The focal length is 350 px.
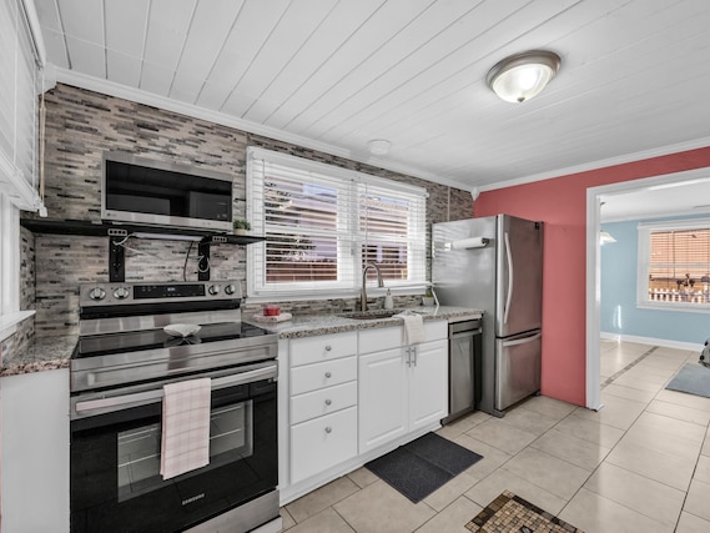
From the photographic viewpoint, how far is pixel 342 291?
2.97 m

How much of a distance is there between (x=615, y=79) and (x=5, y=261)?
2.97m

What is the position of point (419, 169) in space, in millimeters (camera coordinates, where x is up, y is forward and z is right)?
(997, 3544, 674)

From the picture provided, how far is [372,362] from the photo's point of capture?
93.1 inches

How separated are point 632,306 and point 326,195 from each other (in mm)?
6119

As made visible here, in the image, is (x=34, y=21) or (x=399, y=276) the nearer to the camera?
(x=34, y=21)

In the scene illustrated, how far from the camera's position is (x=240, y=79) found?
194 cm

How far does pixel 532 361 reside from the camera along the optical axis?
3.42m

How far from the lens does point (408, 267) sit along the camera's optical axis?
3.58 metres

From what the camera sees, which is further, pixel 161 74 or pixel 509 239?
pixel 509 239

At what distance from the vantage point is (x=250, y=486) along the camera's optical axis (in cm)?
179

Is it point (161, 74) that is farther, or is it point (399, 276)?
point (399, 276)

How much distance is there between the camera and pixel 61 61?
1.82 m

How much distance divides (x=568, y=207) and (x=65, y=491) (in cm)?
408

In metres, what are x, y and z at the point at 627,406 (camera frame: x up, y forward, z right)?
(-1.36, 3.26, 2.65)

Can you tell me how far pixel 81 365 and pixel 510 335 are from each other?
121 inches

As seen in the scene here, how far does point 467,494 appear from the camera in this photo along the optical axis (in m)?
2.02

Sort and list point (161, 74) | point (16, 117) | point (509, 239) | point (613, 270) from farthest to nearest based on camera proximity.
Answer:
point (613, 270), point (509, 239), point (161, 74), point (16, 117)

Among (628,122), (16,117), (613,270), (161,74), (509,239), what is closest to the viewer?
(16,117)

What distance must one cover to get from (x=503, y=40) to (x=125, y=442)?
7.80 feet

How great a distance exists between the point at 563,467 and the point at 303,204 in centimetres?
264

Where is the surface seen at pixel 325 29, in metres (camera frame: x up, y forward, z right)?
(1.03, 1.52, -0.13)

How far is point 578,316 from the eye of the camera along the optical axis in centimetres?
327
